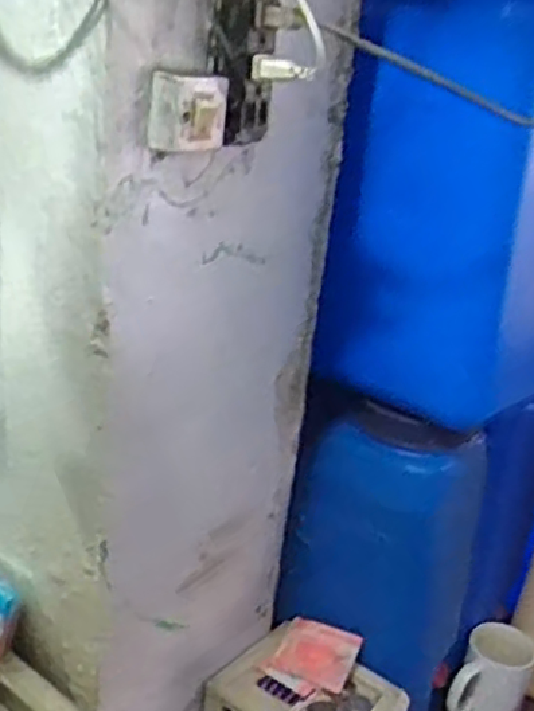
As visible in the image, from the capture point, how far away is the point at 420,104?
71.2 cm

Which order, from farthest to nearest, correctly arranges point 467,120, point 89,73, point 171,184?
point 467,120 > point 171,184 > point 89,73

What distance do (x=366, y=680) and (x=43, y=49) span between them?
0.68 meters

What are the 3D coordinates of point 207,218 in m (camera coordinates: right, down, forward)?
(-0.042, -0.098, 0.610)

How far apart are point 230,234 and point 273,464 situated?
264 millimetres

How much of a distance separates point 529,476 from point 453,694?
0.984ft

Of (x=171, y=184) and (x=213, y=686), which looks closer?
(x=171, y=184)

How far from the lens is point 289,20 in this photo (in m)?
0.54

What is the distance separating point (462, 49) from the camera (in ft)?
2.29

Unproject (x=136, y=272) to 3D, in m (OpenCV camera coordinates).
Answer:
(-0.087, -0.055, 0.567)

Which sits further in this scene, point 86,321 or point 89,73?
point 86,321

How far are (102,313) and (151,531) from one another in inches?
8.21

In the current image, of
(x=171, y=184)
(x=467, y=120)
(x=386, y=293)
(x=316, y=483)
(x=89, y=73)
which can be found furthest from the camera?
(x=316, y=483)

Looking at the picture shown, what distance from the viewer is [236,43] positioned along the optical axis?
54.8 cm

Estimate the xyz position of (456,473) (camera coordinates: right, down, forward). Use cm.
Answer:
(18.7, 11.7, 83.0)

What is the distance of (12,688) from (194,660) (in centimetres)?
18.3

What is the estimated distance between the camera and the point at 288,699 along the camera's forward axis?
856 millimetres

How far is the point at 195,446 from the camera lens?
699 mm

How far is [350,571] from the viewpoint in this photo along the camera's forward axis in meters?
0.90

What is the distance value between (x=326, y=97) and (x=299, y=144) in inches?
1.67

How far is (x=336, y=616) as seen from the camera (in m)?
0.92

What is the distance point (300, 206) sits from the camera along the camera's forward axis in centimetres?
68.8
